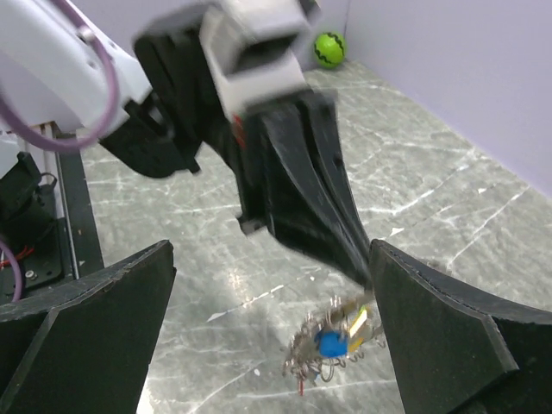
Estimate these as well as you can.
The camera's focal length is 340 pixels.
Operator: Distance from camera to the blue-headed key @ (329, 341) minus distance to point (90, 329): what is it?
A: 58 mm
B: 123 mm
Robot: B: 123 mm
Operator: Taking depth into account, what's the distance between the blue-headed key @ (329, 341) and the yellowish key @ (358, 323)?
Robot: 21 mm.
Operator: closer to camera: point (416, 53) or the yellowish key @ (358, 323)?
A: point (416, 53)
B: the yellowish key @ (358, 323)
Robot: B: the yellowish key @ (358, 323)
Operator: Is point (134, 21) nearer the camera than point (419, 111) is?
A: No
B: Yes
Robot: B: Yes
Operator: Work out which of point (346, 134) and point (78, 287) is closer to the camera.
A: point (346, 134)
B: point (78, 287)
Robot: B: point (78, 287)
